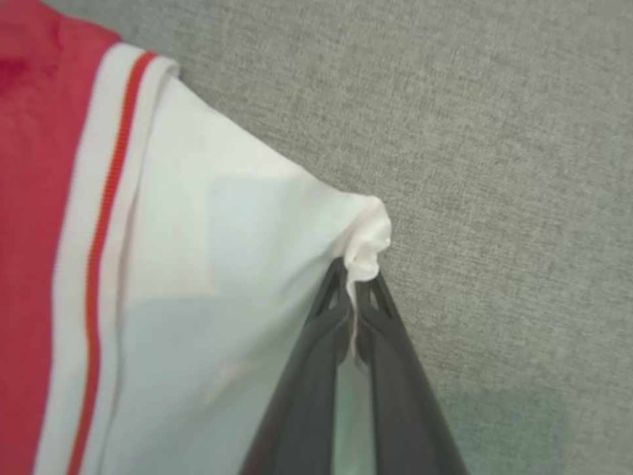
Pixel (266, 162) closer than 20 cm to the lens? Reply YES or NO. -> YES
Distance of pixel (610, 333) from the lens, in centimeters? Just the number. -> 10.4
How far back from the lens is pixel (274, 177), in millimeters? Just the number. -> 94
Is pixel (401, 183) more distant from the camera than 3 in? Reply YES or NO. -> YES
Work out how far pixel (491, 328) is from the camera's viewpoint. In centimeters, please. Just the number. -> 10.1
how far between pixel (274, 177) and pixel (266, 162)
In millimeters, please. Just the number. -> 5
